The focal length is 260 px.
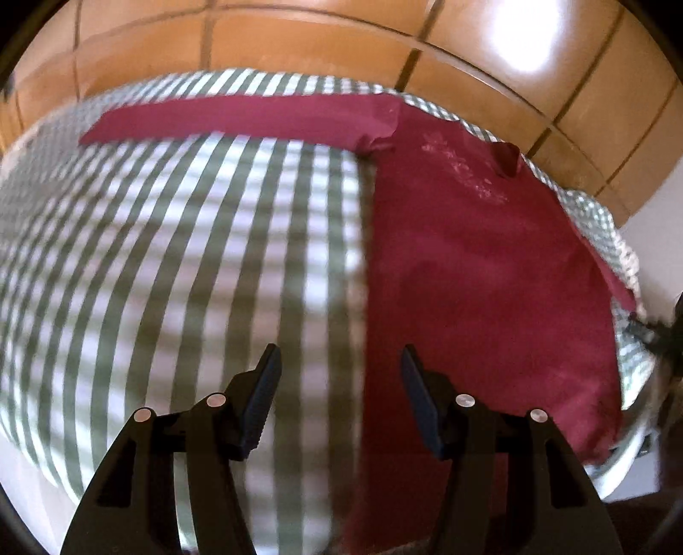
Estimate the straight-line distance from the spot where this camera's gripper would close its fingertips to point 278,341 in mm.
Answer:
43

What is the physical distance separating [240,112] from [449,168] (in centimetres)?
25.5

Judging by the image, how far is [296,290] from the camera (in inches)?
6.77

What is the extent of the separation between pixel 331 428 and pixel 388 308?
0.087 m

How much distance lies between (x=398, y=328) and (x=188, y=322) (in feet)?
0.442

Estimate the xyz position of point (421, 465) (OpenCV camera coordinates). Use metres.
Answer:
(0.048, 0.103, 0.126)

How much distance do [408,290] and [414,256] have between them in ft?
0.101

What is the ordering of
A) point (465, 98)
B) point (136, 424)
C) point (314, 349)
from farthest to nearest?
1. point (465, 98)
2. point (314, 349)
3. point (136, 424)

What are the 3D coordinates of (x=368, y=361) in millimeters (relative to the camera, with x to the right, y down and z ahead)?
(17, 45, 160)

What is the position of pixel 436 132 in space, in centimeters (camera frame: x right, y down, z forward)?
(14.1, -23.1, 32.3)

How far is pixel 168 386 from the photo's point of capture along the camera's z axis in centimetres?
12.1

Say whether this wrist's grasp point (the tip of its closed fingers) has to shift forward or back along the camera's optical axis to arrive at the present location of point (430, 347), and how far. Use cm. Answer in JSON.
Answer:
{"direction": "forward", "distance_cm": 3.9}

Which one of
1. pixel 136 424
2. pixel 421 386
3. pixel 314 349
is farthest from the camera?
pixel 314 349

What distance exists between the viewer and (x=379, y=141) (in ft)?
0.874

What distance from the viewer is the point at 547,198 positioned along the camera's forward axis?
356 millimetres

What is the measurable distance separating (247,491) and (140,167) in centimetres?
28.2

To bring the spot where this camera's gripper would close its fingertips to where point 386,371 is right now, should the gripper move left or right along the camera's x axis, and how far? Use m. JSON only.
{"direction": "right", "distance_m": 0.028}

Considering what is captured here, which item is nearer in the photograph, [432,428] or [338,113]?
[432,428]

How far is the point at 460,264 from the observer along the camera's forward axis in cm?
20.9

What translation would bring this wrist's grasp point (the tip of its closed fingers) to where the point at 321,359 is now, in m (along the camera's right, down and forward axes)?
(-0.011, 0.007, 0.024)

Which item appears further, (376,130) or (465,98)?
(465,98)

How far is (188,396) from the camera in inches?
4.84

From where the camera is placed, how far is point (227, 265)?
0.168m

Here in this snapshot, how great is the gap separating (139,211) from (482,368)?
0.979 ft

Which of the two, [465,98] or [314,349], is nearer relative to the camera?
[314,349]

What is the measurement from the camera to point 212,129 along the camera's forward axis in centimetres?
22.5

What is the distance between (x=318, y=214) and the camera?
0.683 feet
